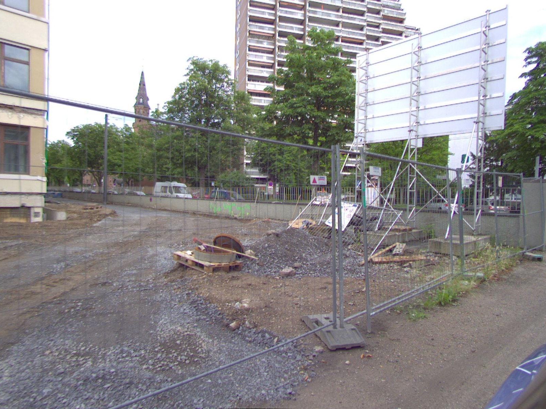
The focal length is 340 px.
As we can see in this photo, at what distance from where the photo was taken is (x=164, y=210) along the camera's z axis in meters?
26.7

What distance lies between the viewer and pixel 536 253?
914cm

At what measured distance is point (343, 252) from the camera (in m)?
8.26

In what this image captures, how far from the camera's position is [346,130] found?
19521mm

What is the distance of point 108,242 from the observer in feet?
32.0

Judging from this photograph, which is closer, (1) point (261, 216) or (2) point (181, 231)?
(2) point (181, 231)

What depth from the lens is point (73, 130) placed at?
51.8 meters

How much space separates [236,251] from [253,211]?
12317 millimetres

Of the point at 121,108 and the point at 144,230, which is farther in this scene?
the point at 144,230

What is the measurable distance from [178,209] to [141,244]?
16.1 m

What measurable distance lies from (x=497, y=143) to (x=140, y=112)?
3581 cm

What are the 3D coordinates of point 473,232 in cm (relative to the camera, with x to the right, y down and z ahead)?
(581, 80, 1019)

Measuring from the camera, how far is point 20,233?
428 inches

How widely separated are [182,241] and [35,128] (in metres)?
14.0

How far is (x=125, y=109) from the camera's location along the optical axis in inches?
77.9

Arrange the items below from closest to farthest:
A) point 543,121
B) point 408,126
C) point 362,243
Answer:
point 362,243 → point 408,126 → point 543,121

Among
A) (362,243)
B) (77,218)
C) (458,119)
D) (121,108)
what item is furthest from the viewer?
(77,218)

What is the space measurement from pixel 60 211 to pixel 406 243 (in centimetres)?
1848

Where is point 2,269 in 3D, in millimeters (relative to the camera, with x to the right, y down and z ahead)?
(-5136, 1180, 6164)

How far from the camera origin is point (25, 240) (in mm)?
9685

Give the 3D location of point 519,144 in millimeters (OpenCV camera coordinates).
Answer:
(18291, -4340, 26171)

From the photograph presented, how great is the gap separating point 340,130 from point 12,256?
1586cm

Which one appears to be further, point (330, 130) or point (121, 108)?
point (330, 130)
